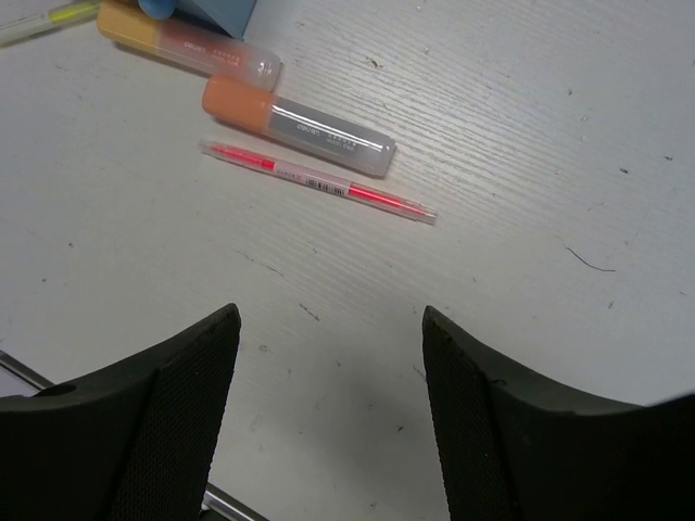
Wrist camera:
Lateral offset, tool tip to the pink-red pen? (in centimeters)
1.3 centimeters left.
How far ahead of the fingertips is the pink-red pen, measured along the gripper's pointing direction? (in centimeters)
11.6 centimeters.
